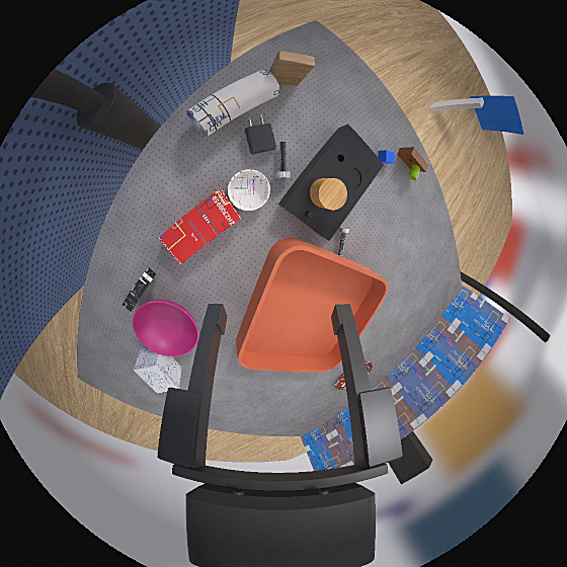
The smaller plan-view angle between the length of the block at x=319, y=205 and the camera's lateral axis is 53°.
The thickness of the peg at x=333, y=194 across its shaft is 0.048 metres.
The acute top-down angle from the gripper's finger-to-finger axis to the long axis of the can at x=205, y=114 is 35°.
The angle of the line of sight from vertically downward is 32°.
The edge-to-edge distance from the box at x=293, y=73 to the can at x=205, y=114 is 0.008 metres.
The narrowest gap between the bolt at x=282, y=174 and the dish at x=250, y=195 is 0.015 metres.
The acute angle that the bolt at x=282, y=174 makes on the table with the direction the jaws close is 89°.
